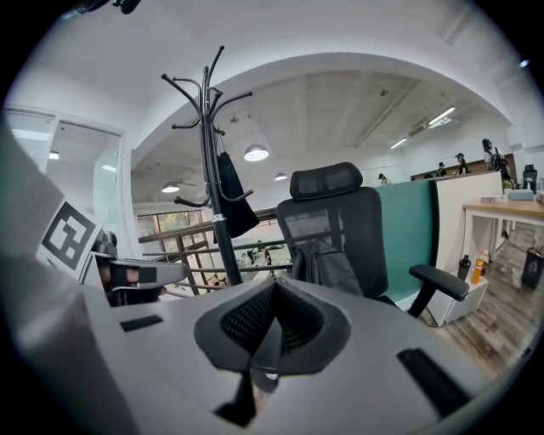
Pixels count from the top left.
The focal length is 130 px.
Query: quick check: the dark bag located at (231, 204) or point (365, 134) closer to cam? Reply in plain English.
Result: Comparing the dark bag located at (231, 204) and point (365, 134), the smaller distance from the camera belongs to the dark bag located at (231, 204).
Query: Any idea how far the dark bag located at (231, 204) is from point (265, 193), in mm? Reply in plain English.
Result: The actual distance between the dark bag located at (231, 204) and point (265, 193) is close to 5657 millimeters.
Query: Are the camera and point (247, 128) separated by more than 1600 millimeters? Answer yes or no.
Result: yes
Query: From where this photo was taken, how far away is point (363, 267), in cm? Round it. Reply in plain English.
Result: Point (363, 267) lies at roughly 50 centimeters from the camera.
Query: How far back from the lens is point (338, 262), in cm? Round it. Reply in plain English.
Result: The estimated depth of point (338, 262) from the camera is 42 centimeters.
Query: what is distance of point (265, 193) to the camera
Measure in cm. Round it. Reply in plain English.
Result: Point (265, 193) lies at roughly 598 centimeters from the camera.
